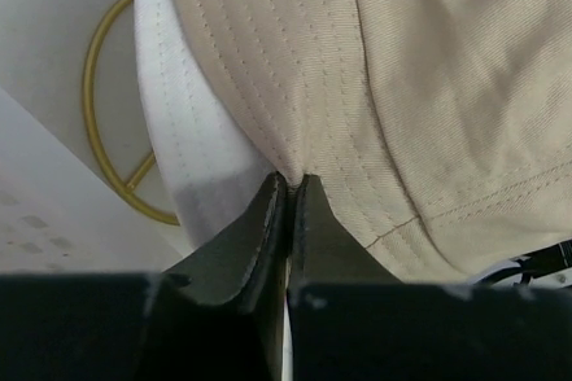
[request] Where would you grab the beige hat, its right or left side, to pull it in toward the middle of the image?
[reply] left
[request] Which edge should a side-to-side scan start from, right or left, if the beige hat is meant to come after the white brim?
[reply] left
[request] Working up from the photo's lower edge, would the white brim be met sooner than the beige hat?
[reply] yes
